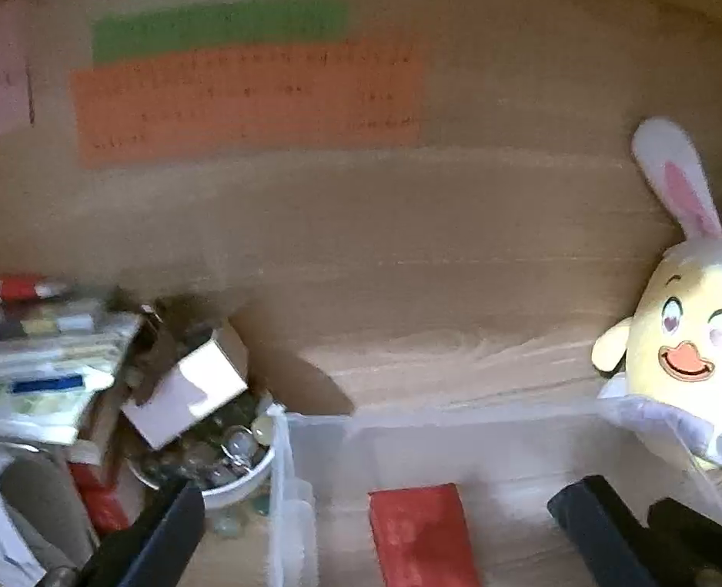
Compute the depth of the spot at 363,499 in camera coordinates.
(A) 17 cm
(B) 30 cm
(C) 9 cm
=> B
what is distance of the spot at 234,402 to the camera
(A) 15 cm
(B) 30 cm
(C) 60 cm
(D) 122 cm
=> B
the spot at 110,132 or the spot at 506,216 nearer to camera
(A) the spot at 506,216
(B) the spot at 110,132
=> B
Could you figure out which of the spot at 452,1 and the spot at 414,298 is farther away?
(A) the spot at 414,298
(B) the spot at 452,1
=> A
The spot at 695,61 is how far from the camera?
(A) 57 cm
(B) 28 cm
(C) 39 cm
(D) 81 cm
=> B
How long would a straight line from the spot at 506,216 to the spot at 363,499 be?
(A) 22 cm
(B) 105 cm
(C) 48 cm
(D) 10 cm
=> A
